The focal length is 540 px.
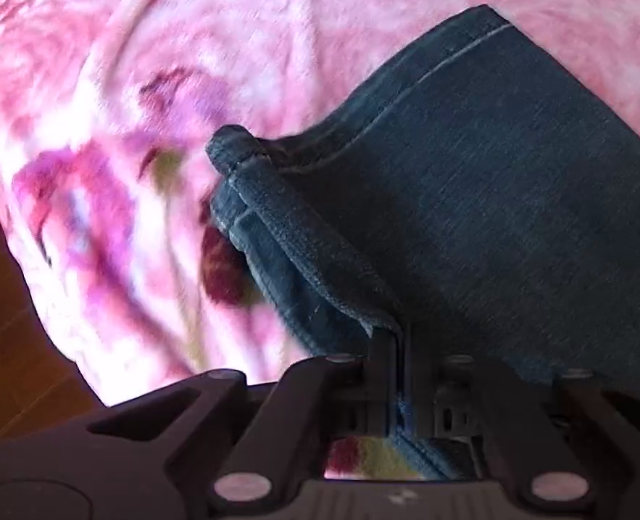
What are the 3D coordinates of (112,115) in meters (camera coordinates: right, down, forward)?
(-0.099, -0.064, 0.233)

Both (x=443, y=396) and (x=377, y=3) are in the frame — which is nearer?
(x=443, y=396)

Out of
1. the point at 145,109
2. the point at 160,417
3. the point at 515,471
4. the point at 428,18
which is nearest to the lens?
the point at 515,471

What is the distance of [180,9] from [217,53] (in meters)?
0.046

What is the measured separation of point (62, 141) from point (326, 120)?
0.125m

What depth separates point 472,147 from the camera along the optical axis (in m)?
0.223

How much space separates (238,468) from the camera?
0.069m

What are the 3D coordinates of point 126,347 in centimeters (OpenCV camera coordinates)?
(-7.3, 3.4, 19.3)

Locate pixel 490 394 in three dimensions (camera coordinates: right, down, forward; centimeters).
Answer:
(2.8, 2.4, 8.7)

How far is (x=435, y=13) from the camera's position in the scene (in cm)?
29.1

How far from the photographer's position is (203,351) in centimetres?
19.0

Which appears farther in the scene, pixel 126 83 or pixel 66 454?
pixel 126 83

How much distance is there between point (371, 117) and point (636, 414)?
18.0 cm

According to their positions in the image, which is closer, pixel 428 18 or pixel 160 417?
pixel 160 417

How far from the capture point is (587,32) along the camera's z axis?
302 mm

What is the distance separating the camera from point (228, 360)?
188mm

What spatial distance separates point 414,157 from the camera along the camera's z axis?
22.2 centimetres

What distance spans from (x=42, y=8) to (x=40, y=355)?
2.264 feet

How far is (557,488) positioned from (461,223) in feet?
0.523

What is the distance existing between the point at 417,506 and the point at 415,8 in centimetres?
29.7

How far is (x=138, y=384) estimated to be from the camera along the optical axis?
7.49 inches

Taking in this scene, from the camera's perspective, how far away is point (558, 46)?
29.0cm

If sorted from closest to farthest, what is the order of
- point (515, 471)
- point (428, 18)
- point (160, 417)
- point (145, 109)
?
point (515, 471) < point (160, 417) < point (145, 109) < point (428, 18)
